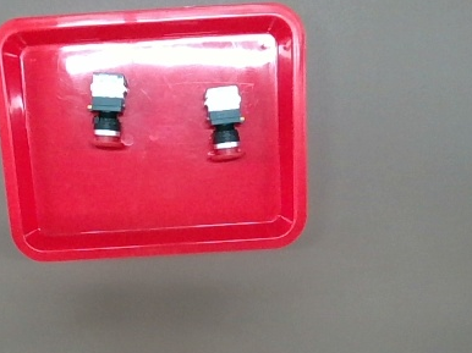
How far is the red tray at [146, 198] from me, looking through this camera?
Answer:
Approx. 55.0cm
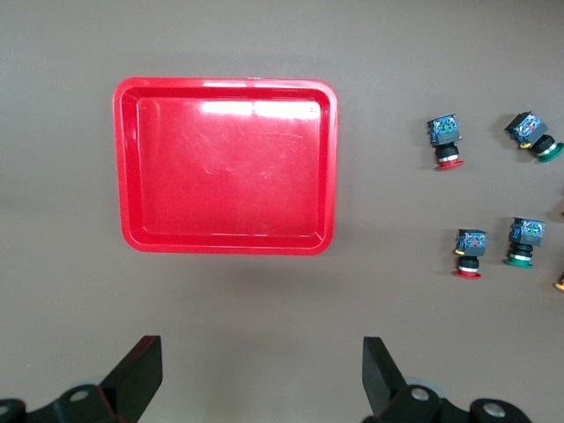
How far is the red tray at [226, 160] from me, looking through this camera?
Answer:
Approx. 53.7cm
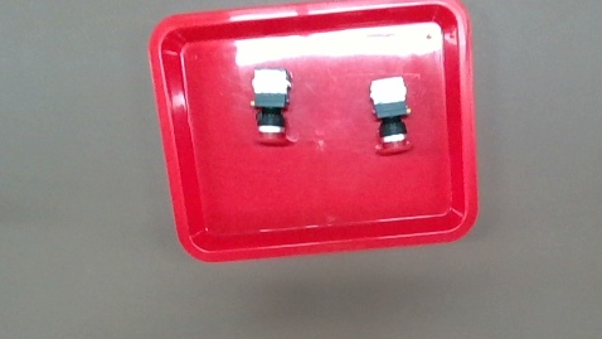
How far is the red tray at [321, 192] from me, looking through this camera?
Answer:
Approx. 55.5cm
